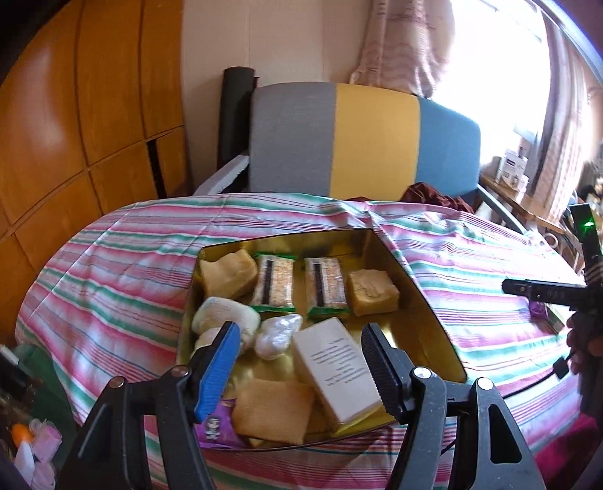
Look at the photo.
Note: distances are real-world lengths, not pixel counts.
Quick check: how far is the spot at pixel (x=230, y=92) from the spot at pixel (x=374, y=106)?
approx. 68.5 cm
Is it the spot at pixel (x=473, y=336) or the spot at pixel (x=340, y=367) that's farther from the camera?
the spot at pixel (x=473, y=336)
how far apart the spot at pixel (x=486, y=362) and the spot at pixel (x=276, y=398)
approx. 28.0 cm
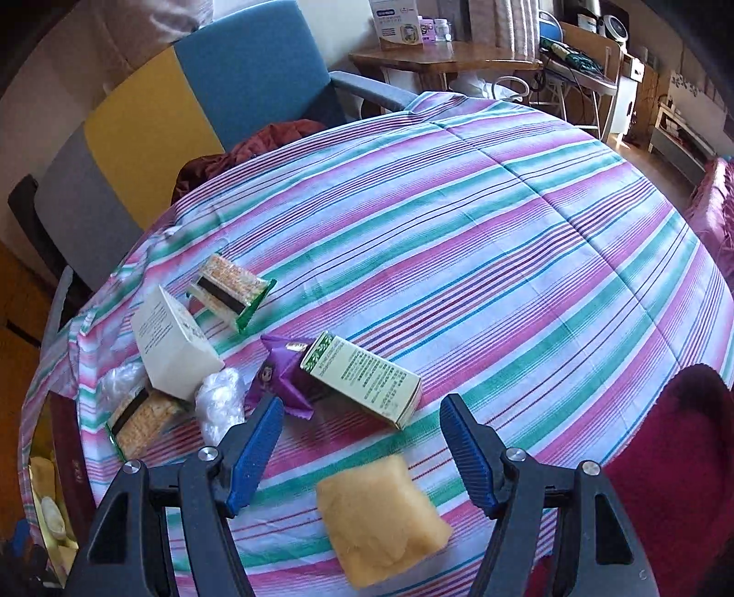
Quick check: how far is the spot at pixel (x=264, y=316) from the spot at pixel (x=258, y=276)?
approx. 4.8 cm
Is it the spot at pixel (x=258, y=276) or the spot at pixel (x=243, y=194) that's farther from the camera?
the spot at pixel (x=243, y=194)
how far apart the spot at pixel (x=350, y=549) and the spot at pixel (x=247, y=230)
approx. 32.0 cm
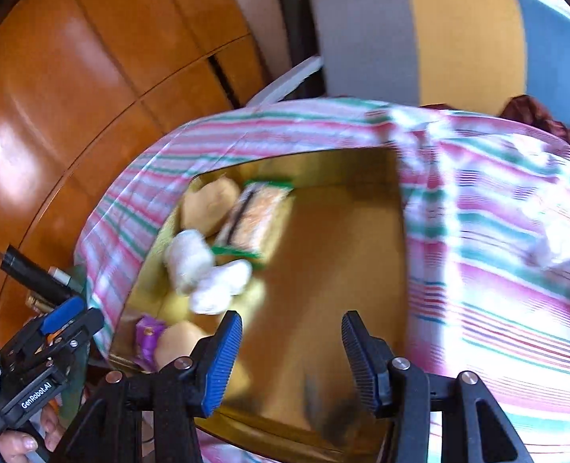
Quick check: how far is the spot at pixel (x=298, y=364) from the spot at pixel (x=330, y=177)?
approx. 20.6 cm
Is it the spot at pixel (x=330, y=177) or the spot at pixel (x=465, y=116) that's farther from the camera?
the spot at pixel (x=465, y=116)
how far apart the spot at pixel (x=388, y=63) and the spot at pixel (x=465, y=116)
approx. 48.2 cm
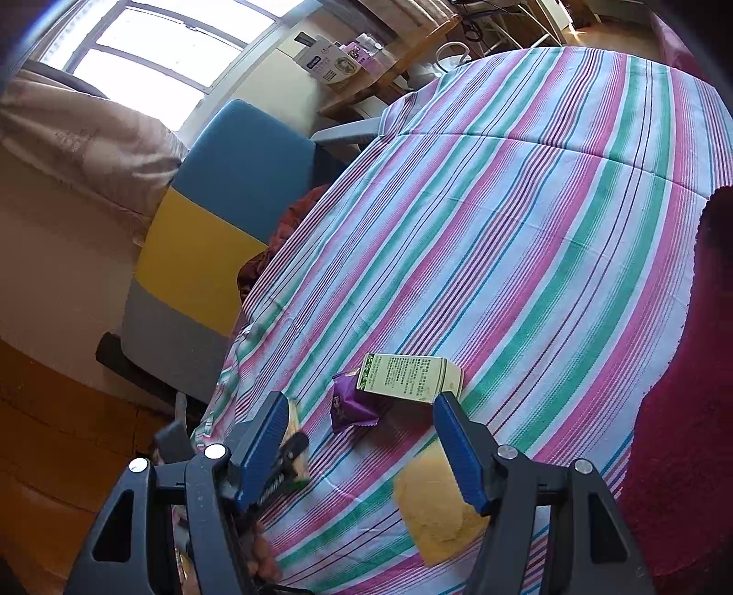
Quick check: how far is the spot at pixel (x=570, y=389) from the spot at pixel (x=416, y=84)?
approx. 96.9 cm
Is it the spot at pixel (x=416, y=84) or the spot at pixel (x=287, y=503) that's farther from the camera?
the spot at pixel (x=416, y=84)
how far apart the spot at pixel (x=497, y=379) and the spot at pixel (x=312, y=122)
approx. 123.6 cm
